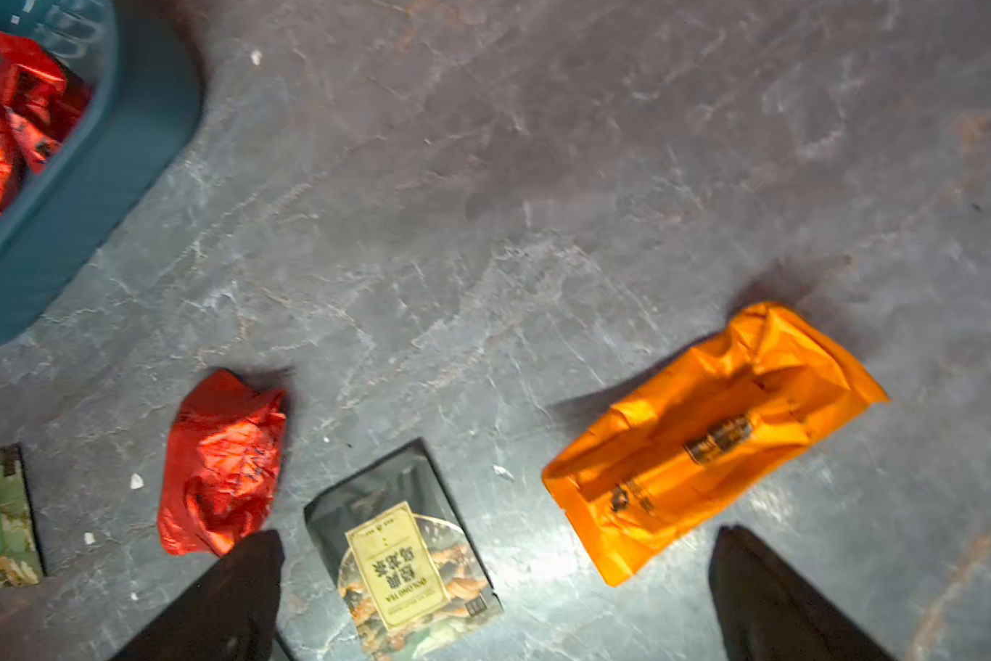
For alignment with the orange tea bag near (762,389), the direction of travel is right.
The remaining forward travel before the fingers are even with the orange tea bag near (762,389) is 101 millimetres.
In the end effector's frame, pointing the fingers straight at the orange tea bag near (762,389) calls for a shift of 111 millimetres right and 39 millimetres down.
